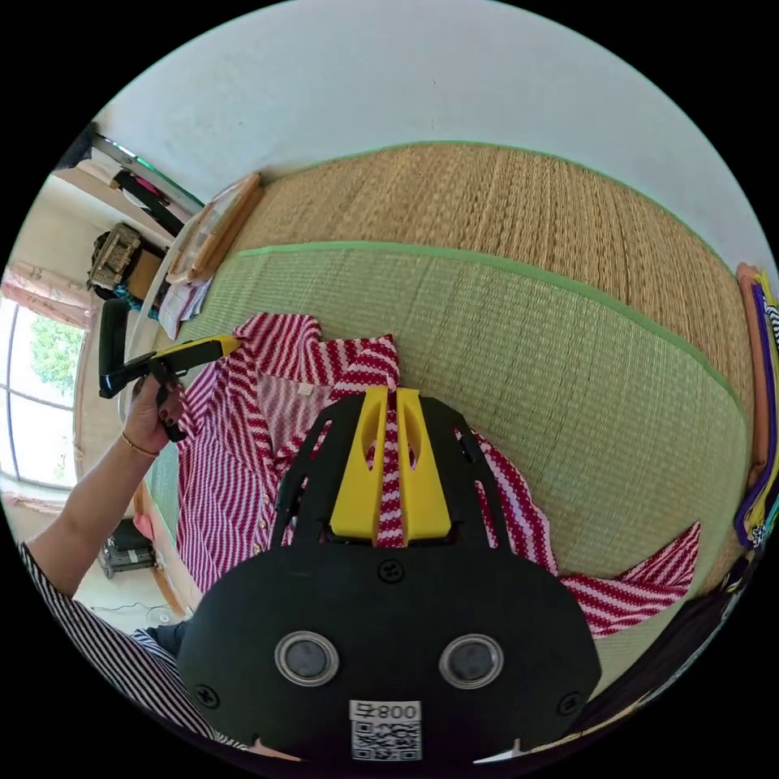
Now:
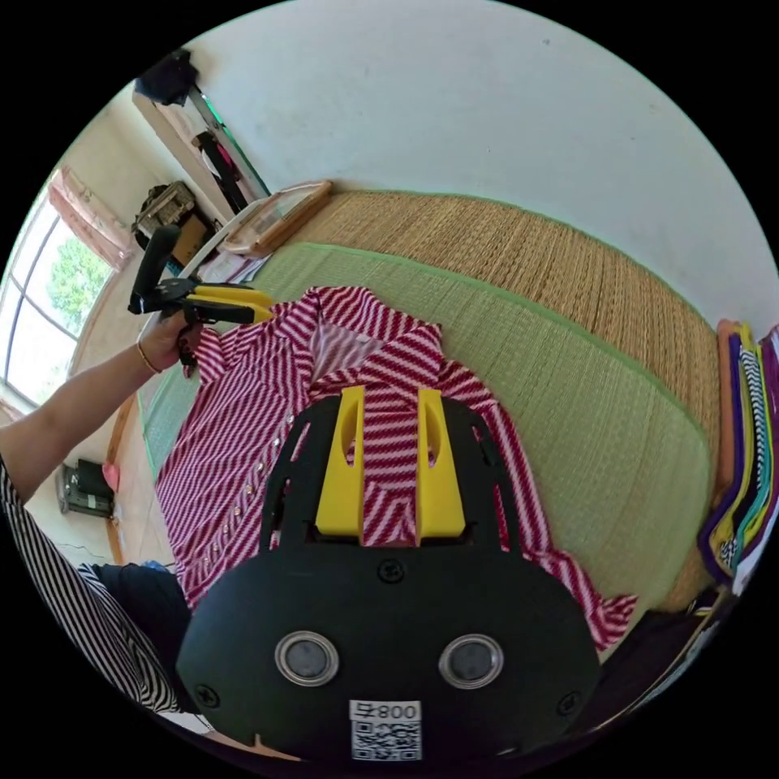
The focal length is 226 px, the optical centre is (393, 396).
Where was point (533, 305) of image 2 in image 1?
[546, 275]
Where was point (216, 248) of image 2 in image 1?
[164, 282]
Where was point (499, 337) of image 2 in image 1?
[509, 333]
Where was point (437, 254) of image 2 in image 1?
[398, 224]
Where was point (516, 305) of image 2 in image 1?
[524, 279]
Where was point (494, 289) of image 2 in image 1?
[488, 258]
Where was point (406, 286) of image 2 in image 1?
[365, 279]
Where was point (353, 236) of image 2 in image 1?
[291, 228]
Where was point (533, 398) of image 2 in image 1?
[568, 419]
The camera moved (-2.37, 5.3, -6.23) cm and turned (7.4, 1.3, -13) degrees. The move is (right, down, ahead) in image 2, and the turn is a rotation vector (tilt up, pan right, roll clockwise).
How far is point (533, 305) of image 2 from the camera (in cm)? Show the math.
Match in image 1: (546, 275)
Lens distortion: too large to triangulate
Depth ≈ 20.5 cm
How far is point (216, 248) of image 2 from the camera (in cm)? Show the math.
Match in image 1: (164, 282)
Lens distortion: too large to triangulate
Depth ≈ 48.3 cm
